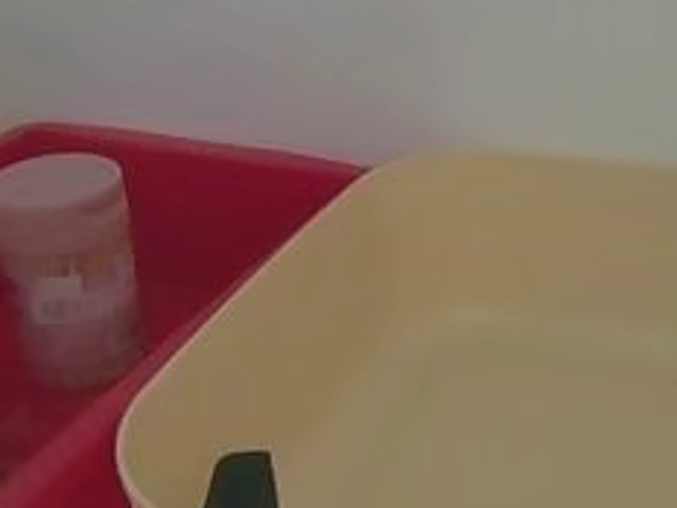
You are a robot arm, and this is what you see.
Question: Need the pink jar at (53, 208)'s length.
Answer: Best guess, 8.9 centimetres.

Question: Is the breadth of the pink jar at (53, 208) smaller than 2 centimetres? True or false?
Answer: False.

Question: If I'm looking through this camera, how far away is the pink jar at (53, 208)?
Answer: Roughly 40.4 centimetres from the viewpoint.

